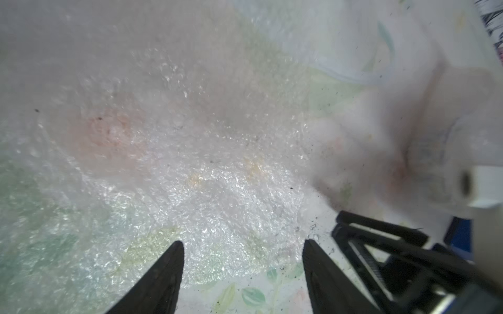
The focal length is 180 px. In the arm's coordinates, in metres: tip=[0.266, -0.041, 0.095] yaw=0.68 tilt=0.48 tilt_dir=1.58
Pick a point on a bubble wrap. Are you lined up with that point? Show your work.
Bubble wrap: pixel (217, 190)
Where the gripper would land: (220, 198)
Error right in the image ≈ -0.002 m
Error up in the image ≈ 0.008 m
Image right, in the arm's axes = (cos(yaw), sin(yaw)) = (cos(0.68), sin(0.68)) = (0.778, 0.629)
Image up, in the arm's axes = (-sin(yaw), cos(yaw)) = (-0.629, 0.778)
Move = error right · image right + error up · image up = -0.002 · (0.778, 0.629) + 0.008 · (-0.629, 0.778) = (-0.007, 0.005) m
Goal = tip + move = (0.266, -0.041) + (-0.007, 0.005) = (0.259, -0.036) m
Length of the move = √((-0.007)² + 0.005²) = 0.009 m
Lined up (within 0.02 m)? 0.009 < 0.02, so yes
